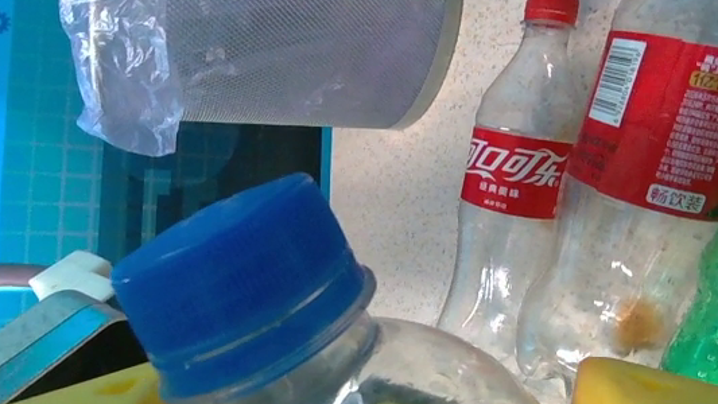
> Numbering them 1 and 2 from the left in this photo, which gets number 1, the plastic bottle at 703,46 or the red cap at 544,6? Answer in JSON.
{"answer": "the red cap"}
> Pulled directly away from the camera, would the red cap at 544,6 lead the way ahead of the plastic bottle at 703,46? Answer in JSON.
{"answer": "yes"}
> To bring the camera into contact with one of the red cap at 544,6 or the plastic bottle at 703,46, which needs less travel? Answer in JSON.
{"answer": "the plastic bottle"}
> Would a rightward swipe starting at the red cap at 544,6, as seen by the camera, head toward the plastic bottle at 703,46? Answer in JSON.
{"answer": "yes"}
